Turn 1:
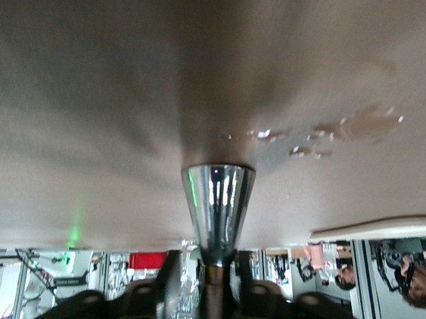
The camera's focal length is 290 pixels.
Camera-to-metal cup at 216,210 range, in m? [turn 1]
~0.143 meters
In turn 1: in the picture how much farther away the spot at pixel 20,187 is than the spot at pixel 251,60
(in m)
~0.115 meters
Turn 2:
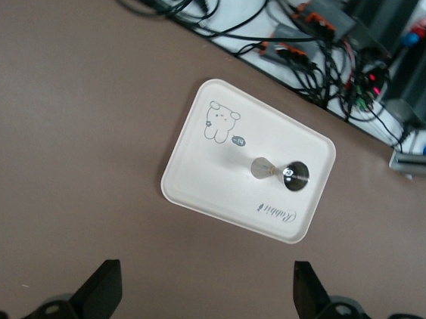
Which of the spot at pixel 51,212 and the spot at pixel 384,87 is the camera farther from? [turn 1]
the spot at pixel 51,212
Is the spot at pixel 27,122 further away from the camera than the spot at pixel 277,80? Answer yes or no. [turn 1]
yes
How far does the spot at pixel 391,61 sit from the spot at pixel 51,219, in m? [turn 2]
~0.709 meters
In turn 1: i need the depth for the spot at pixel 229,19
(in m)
~0.058 meters
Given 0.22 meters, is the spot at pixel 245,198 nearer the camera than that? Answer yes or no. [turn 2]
no
